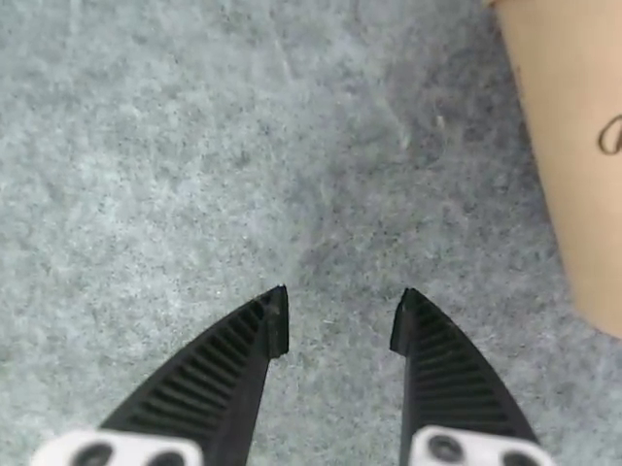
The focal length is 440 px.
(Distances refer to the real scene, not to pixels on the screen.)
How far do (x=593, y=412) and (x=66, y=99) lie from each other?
0.645 ft

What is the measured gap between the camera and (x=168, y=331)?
143 mm

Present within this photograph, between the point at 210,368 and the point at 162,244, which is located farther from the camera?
the point at 162,244

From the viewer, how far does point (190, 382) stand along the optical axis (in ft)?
0.297

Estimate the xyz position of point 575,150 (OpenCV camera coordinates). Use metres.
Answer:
(0.055, -0.018, 0.094)

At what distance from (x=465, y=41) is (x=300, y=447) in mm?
139

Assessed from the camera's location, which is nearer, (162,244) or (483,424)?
(483,424)

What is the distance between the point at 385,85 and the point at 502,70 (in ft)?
0.114

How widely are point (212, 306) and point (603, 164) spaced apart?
0.113 metres

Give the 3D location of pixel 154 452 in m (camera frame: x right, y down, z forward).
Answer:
(-0.027, 0.036, 0.072)

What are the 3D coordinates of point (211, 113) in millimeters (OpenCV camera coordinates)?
(-33, -37, 133)

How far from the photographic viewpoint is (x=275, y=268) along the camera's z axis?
140mm

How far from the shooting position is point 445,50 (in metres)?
0.130

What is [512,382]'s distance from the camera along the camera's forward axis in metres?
0.145

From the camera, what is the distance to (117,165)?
0.445 feet

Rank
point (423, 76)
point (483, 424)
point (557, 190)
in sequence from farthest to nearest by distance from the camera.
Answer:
1. point (423, 76)
2. point (557, 190)
3. point (483, 424)

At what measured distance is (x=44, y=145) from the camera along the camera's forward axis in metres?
0.135

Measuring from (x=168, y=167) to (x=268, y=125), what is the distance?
3.4 cm

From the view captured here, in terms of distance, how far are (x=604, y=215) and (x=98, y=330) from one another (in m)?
0.146

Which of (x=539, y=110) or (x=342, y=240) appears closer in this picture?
(x=539, y=110)

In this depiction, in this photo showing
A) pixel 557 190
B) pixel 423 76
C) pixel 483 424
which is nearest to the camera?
pixel 483 424

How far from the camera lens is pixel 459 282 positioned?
14.0 cm

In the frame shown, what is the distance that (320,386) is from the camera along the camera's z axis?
0.145 metres
